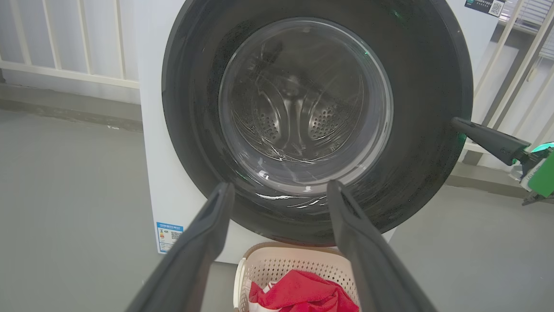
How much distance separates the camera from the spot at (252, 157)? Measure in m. 0.532 metres
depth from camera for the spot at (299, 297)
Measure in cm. 49.9 centimetres
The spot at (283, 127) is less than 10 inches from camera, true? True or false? false
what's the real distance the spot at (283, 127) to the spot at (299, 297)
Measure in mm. 378 millimetres
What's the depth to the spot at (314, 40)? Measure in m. 0.413 metres
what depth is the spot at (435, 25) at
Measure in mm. 309 millimetres
